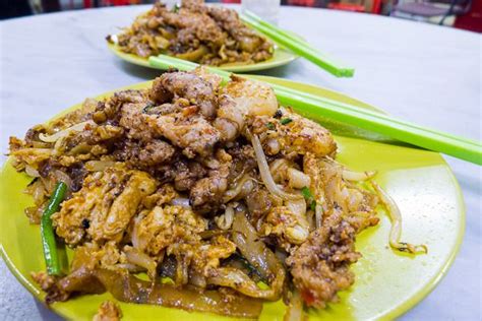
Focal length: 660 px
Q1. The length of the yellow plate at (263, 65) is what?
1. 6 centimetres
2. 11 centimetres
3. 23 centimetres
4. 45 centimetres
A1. 3

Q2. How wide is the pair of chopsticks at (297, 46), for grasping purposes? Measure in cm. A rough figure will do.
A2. 2 centimetres.

